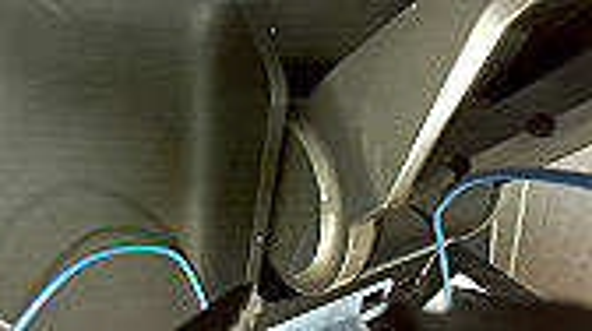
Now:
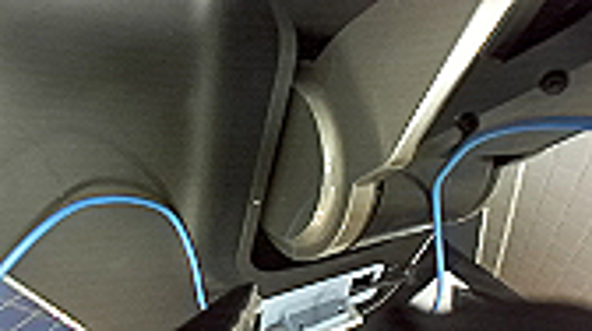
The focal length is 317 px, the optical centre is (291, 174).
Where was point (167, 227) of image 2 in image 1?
[173, 267]
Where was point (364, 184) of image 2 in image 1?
[364, 222]
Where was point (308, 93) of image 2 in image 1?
[301, 131]
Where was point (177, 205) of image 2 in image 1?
[184, 247]
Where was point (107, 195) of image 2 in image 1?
[112, 244]
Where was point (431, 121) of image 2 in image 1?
[424, 163]
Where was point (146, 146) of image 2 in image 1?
[147, 192]
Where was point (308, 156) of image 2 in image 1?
[306, 194]
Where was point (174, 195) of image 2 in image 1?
[180, 237]
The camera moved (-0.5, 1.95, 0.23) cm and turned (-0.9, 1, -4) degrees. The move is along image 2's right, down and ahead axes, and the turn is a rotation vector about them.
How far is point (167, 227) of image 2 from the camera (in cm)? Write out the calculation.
In image 1: (173, 267)
Lens distortion: small
With the camera's turn undone = (173, 267) rotated by (0.9, -1, 4) degrees = (161, 254)
Disparity in y = 254 - 227 = 27 px
Pixels from centre = 254 - 174 = 80 px
Depth = (focal length * move down - pixels from centre * move ahead) / disparity = (317 * 1.95 - 80 * 0.23) / 27 = (618.15 - 18.4) / 27 = 599.75 / 27 = 22.2 cm
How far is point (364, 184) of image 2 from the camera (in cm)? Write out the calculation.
In image 1: (364, 222)
Lens distortion: small
With the camera's turn undone = (364, 222) rotated by (0.9, -1, 4) degrees = (355, 221)
Disparity in y = 221 - 184 = 37 px
Pixels from centre = 221 - 174 = 47 px
Depth = (focal length * move down - pixels from centre * move ahead) / disparity = (317 * 1.95 - 47 * 0.23) / 37 = (618.15 - 10.81) / 37 = 607.34 / 37 = 16.4 cm
